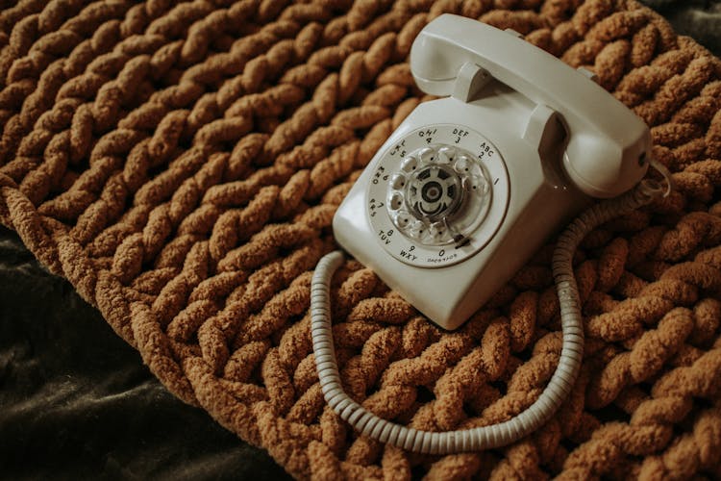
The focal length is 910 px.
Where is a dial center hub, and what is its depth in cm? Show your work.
Location: (434, 192)
Edge pixels: (407, 205), (460, 181)
Span in pixels = sqrt((460 - 407)^2 + (205 - 181)^2) = 58 px
Actual span ≈ 4.9 cm
Depth = focal length * actual span / span in pixels = 910 * 4.9 / 58 = 76.9 cm
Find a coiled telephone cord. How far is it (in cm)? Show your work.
Location: (547, 394)
Edge pixels: (342, 417), (668, 192)
Span in pixels = sqrt((668 - 342)^2 + (417 - 192)^2) = 396 px
Actual span ≈ 31.5 cm
Depth = focal length * actual span / span in pixels = 910 * 31.5 / 396 = 72.4 cm
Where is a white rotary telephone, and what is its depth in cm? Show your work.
Location: (484, 199)
Edge pixels: (377, 438), (546, 53)
Span in pixels = sqrt((546 - 377)^2 + (438 - 53)^2) = 420 px
Actual span ≈ 34.7 cm
Depth = focal length * actual span / span in pixels = 910 * 34.7 / 420 = 75.2 cm
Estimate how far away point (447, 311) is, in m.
0.74
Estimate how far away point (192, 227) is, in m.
0.81
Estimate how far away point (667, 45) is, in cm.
83.7
